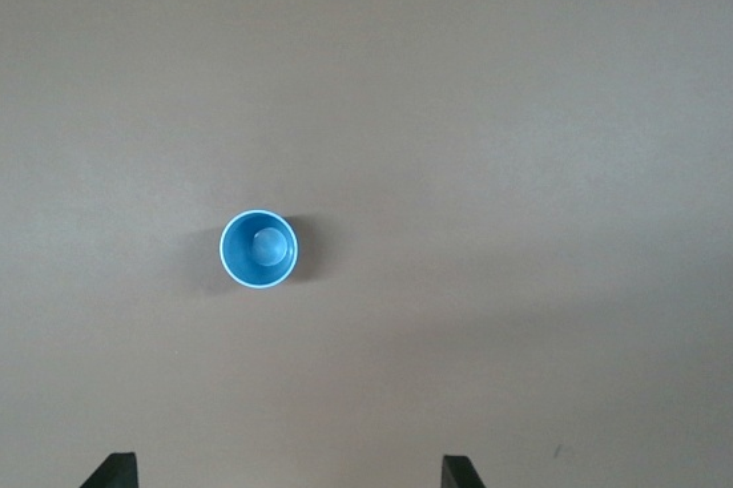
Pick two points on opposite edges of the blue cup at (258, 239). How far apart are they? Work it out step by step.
True size: about 8.4 cm
Endpoints: (258, 210), (258, 287)
Size in pixels = 287 - 210 = 77 px
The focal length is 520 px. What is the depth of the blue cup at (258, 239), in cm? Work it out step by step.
Distance = focal length * true size / size in pixels = 520 * 8.4 / 77 = 56.7 cm
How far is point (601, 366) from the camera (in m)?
0.642
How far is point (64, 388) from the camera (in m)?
0.625
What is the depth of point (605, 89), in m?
0.606
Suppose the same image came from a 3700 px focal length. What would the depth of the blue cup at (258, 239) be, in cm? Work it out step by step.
Distance = focal length * true size / size in pixels = 3700 * 8.4 / 77 = 403.6 cm
